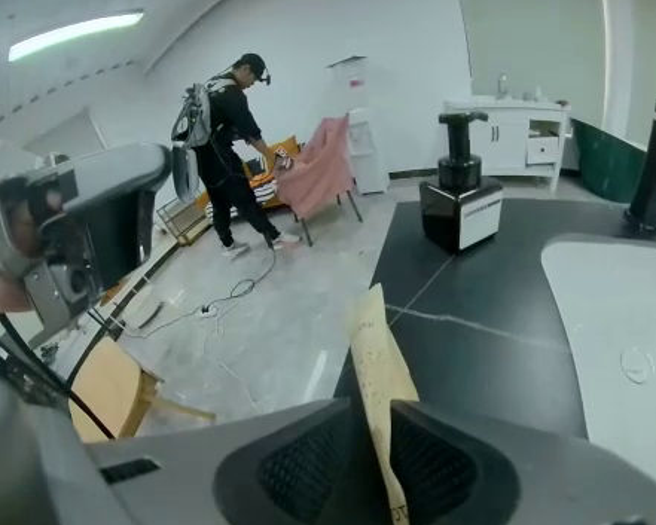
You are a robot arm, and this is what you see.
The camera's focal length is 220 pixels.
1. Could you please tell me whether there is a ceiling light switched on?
Yes, there is.
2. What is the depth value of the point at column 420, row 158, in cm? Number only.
231
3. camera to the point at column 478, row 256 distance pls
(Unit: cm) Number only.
21
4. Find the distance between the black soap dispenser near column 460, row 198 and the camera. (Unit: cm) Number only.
19
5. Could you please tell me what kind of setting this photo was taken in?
An indoor room with a dark countertop
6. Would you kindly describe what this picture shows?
A gripper holds a thin yellowish piece of material beside a dark countertop, while a person dressed in black with a backpack stands near a chair draped in pink fabric in the background.
